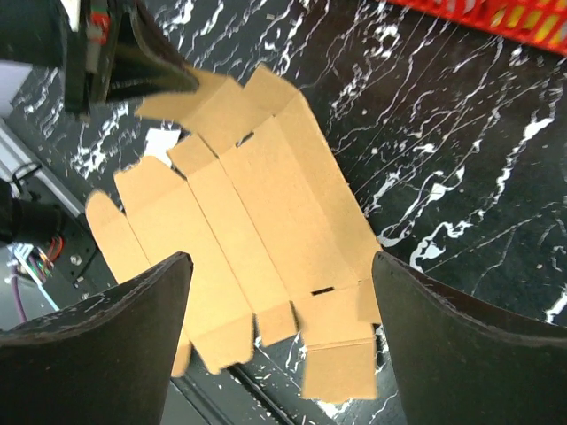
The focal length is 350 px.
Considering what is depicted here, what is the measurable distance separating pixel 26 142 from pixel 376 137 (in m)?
0.578

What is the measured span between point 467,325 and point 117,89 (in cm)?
26.7

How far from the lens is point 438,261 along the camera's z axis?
1.137 feet

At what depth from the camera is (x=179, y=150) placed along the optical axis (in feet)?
1.258

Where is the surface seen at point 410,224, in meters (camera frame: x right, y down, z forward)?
(0.129, 0.008, 0.361)

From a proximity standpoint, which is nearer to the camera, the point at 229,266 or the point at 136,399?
the point at 136,399

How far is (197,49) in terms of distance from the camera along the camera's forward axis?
0.493 m

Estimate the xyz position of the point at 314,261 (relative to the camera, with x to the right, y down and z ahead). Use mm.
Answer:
(28, 47, 361)

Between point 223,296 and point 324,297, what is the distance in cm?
11.9

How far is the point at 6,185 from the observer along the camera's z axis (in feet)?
1.440

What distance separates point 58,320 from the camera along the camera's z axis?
0.249 feet

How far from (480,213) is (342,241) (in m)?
0.140

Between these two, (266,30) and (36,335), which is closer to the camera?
(36,335)

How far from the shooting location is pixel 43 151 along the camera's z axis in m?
0.563

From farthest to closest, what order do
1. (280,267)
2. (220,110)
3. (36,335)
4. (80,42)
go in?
(280,267)
(220,110)
(80,42)
(36,335)

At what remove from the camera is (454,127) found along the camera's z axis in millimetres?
362

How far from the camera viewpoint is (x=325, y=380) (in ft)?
1.130

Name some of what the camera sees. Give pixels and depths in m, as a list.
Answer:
- sheet (267, 204): 0.365 m
